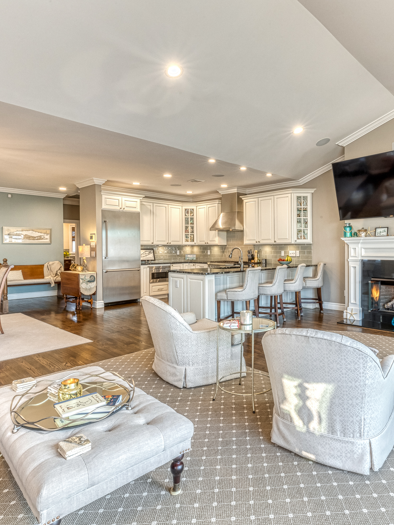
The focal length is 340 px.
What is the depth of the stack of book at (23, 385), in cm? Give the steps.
Opposite edges: (11, 387), (36, 381)
Physical size ~ 15.1 cm
Size in pixels = sqrt((36 - 11)**2 + (387 - 381)**2) = 26 px
Distance from the camera = focal length * physical size / size in pixels = 340 * 15.1 / 26 = 197.5 cm
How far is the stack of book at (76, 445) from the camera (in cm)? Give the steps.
Opposite edges: (58, 452), (89, 440)
Physical size ~ 14.0 cm
Size in pixels = sqrt((89 - 58)**2 + (452 - 440)**2) = 33 px
Distance from the camera = focal length * physical size / size in pixels = 340 * 14.0 / 33 = 144.2 cm
